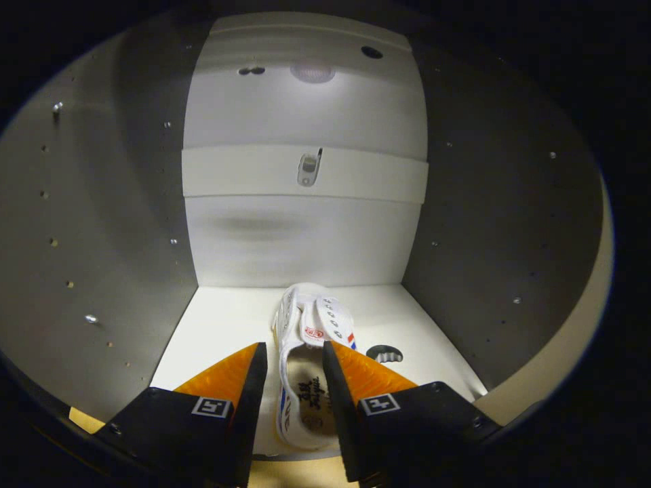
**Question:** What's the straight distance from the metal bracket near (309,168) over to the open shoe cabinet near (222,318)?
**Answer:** From the metal bracket near (309,168) to the open shoe cabinet near (222,318) it is 0.242 m.

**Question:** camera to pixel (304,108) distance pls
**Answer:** In this image, the depth of pixel (304,108) is roughly 0.226 m.

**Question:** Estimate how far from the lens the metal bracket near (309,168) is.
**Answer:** The metal bracket near (309,168) appears at a camera distance of 0.260 m.

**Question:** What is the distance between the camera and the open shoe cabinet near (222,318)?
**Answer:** From the lens, the open shoe cabinet near (222,318) is about 0.243 m away.

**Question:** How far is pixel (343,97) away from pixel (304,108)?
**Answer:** The Euclidean distance from pixel (343,97) to pixel (304,108) measures 0.056 m.

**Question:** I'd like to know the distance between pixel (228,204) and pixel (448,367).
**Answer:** The distance from pixel (228,204) to pixel (448,367) is 0.348 m.

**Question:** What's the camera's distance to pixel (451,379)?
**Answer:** The image puts pixel (451,379) at a depth of 0.162 m.

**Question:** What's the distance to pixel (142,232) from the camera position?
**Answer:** Looking through the camera, pixel (142,232) is about 0.152 m away.

